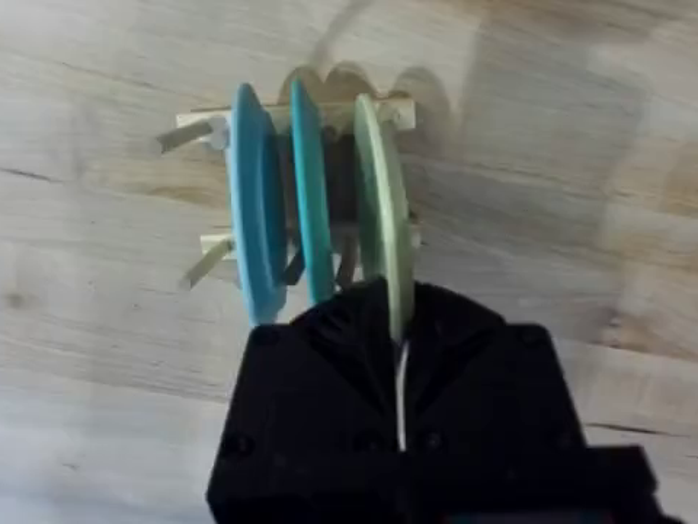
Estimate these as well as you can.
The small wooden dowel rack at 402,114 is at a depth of 11.0 inches.
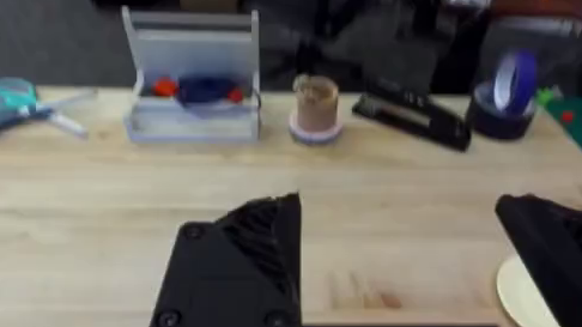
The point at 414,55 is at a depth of 103.9 inches.
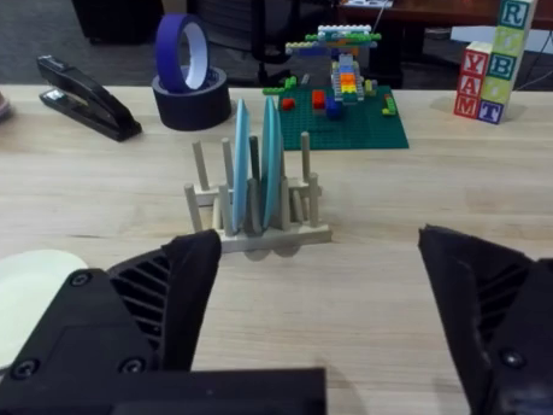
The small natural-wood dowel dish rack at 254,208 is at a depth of 14.7 inches.
